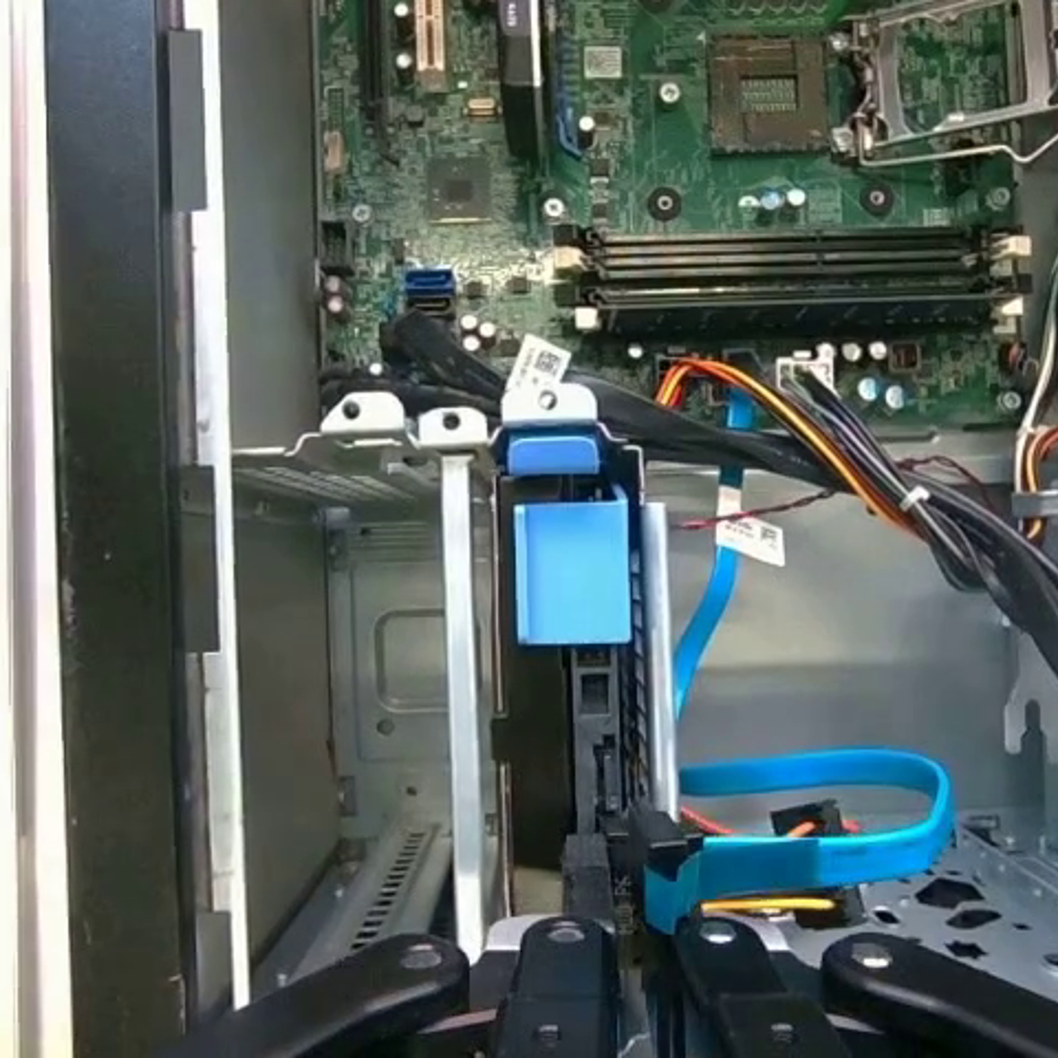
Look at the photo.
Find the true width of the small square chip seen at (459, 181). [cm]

2.2 cm.

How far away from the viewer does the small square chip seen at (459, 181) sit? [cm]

30.5 cm.

